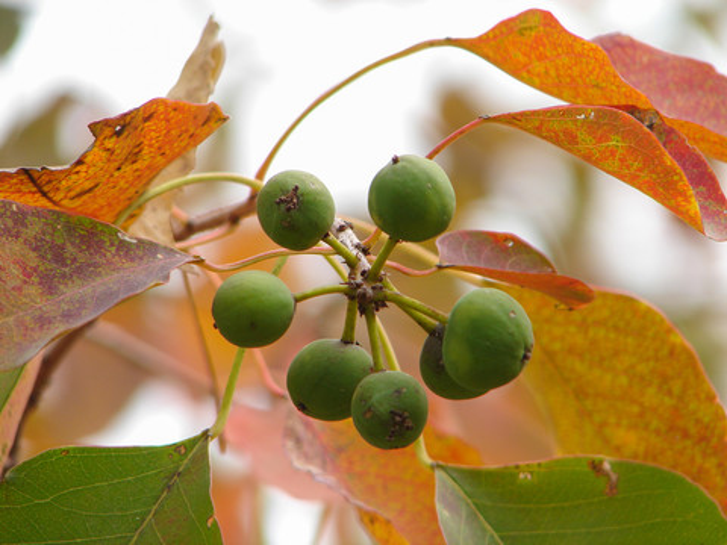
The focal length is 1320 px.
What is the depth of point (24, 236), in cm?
15.1
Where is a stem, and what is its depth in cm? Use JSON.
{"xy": [338, 88], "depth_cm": 19.0}
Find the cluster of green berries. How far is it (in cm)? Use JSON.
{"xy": [346, 364], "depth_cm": 15.4}
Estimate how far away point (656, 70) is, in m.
0.19
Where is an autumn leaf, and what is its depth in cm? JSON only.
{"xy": [509, 264], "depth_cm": 16.2}
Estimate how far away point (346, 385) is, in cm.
15.4
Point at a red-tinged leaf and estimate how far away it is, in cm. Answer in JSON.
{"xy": [553, 61], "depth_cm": 17.4}
